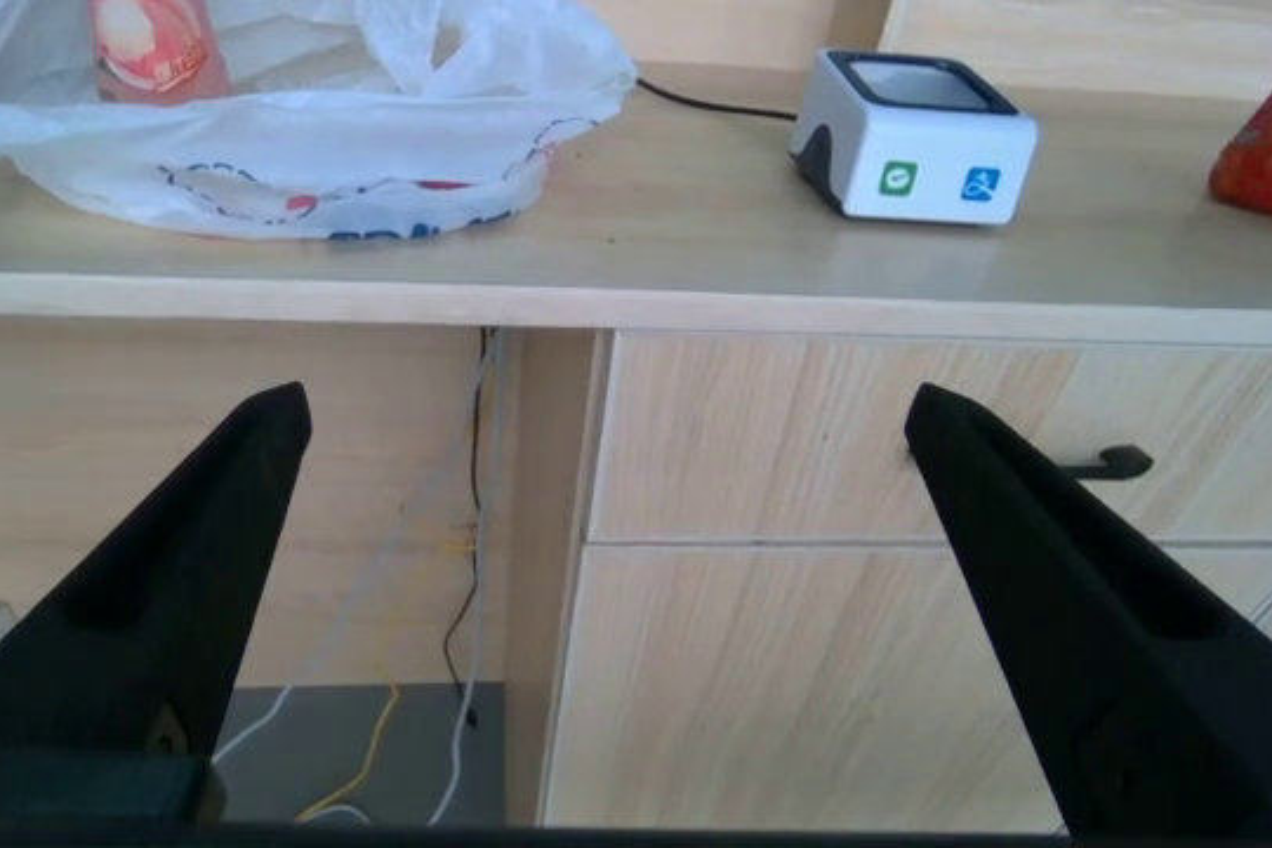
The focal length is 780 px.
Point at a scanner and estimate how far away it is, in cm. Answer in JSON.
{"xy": [915, 142], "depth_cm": 38.6}
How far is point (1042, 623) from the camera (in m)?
0.096
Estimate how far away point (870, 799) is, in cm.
60.8
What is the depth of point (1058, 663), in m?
0.092
